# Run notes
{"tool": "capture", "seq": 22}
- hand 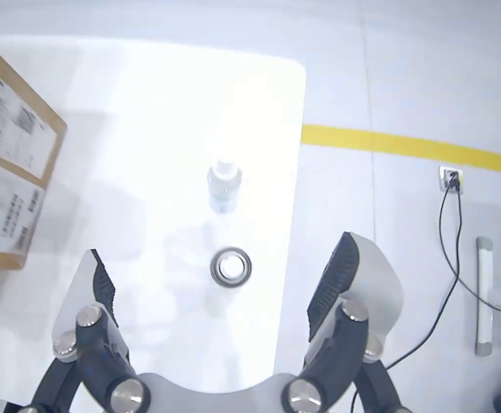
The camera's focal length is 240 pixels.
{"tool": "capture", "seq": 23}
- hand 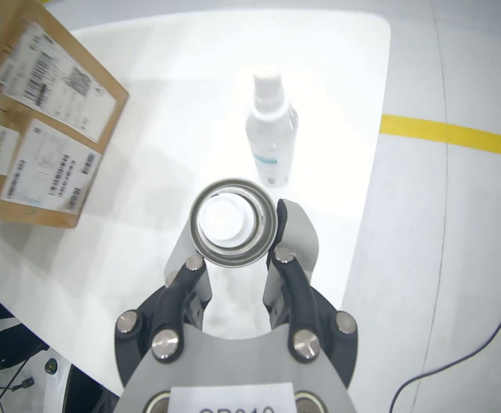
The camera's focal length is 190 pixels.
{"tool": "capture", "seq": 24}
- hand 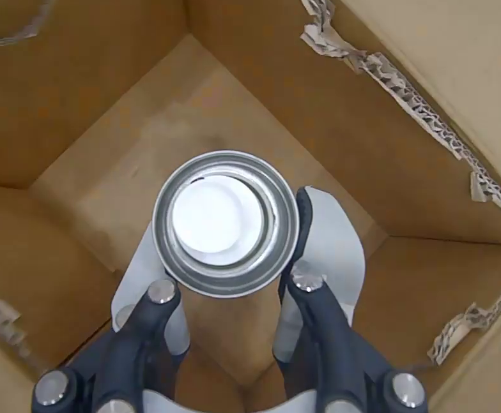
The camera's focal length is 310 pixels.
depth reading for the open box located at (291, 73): 228 mm.
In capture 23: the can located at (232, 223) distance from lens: 80 mm.
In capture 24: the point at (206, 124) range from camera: 305 mm.
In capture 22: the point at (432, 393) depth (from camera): 853 mm.
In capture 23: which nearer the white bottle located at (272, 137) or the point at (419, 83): The white bottle located at (272, 137).
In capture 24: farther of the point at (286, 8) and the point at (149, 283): The point at (286, 8).
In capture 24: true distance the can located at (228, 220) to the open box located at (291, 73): 182 mm.
